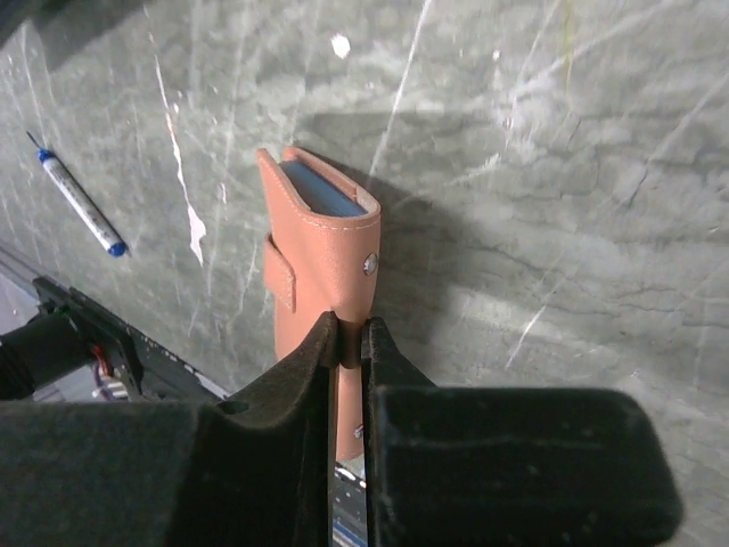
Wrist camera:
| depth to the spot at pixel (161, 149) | 24.6 cm |
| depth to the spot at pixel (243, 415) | 7.1 cm |
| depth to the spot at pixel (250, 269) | 24.0 cm |
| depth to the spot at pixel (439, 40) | 13.0 cm |
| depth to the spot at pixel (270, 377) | 9.5 cm |
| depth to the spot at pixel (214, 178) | 22.5 cm |
